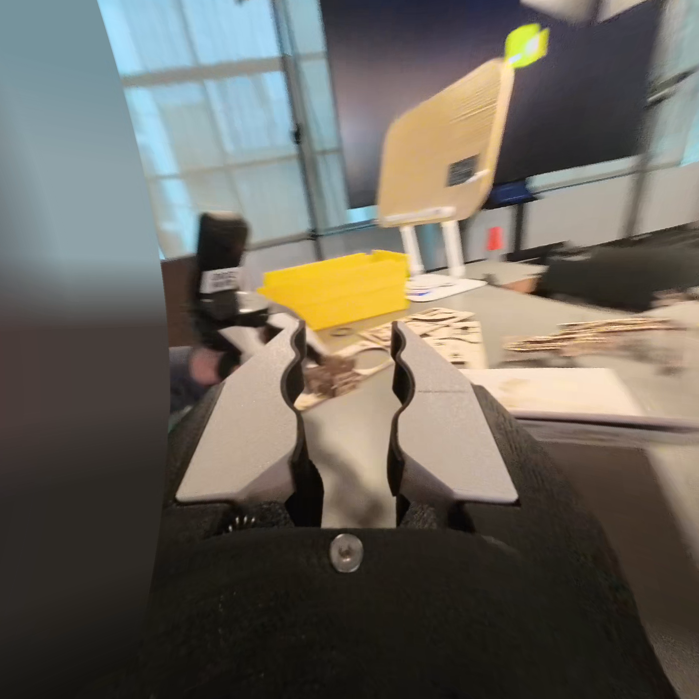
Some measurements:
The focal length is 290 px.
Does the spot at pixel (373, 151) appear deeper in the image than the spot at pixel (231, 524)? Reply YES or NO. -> YES
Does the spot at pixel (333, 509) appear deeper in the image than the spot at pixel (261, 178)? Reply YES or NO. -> NO
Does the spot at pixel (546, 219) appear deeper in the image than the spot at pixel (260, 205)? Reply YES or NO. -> YES
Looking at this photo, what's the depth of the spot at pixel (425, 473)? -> ~0.07 m
